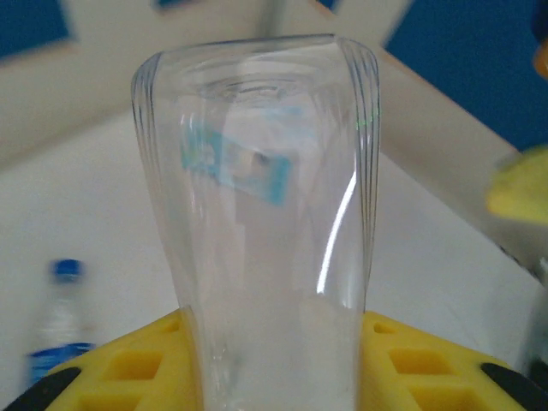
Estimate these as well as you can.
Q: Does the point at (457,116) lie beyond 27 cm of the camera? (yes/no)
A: Yes.
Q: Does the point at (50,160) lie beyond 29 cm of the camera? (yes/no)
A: Yes.
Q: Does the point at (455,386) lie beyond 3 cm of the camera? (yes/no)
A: Yes.
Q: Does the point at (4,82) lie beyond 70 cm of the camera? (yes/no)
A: No.
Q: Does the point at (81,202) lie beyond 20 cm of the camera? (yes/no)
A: Yes.
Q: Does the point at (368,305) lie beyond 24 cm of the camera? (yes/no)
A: Yes.
